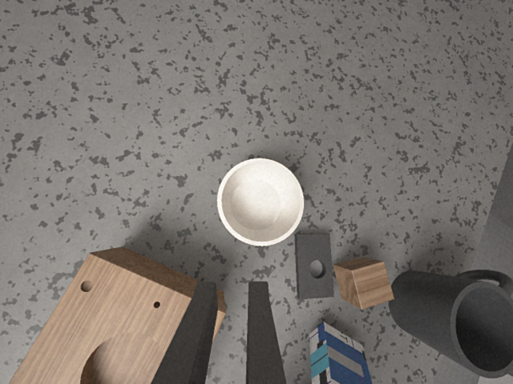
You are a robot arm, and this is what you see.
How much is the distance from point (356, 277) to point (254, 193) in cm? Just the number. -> 12.3
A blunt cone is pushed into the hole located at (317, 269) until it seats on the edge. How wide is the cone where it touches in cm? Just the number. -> 1.8
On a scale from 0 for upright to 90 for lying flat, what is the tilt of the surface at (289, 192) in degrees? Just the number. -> 19
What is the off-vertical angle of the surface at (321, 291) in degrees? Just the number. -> 90
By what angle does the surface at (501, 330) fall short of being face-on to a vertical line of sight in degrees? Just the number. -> 88
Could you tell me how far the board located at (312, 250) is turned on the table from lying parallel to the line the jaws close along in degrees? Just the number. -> 90
